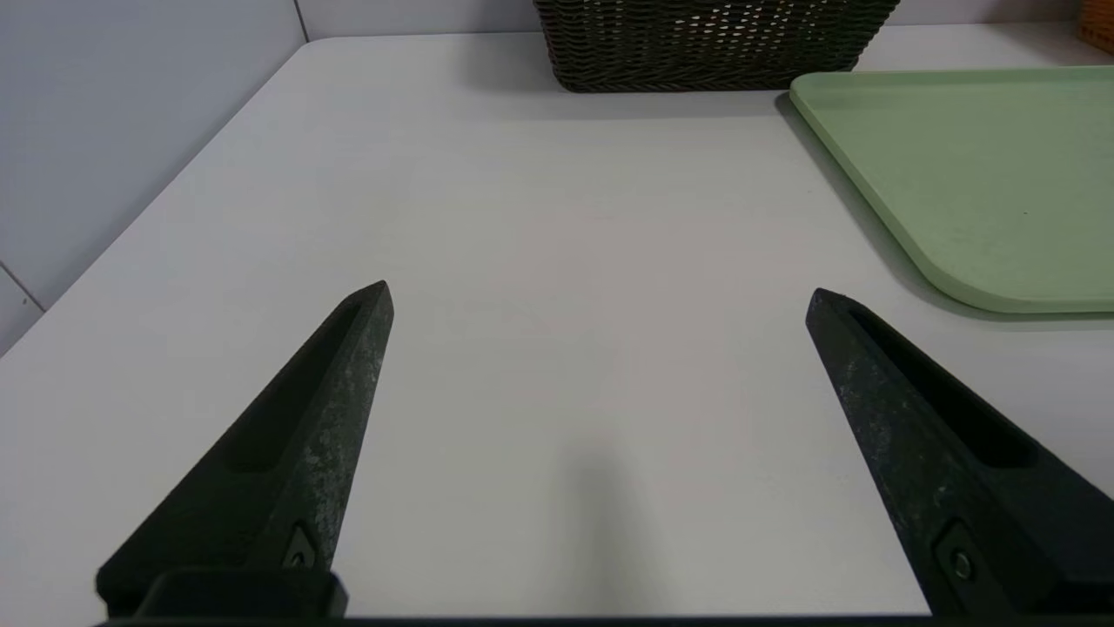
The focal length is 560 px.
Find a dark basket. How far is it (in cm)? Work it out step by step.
Pixel: (628, 44)
Endpoints: (548, 45), (865, 45)
Size in pixels = 865 − 548 = 317 px
Real size ≈ 24.0 cm
Depth = focal length × real size ÷ size in pixels = 560 × 24.0 ÷ 317 = 42.4 cm
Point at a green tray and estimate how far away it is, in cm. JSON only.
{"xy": [972, 151], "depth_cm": 35.7}
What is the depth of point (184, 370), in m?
0.240
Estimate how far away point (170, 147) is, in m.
0.371
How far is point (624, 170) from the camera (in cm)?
35.4
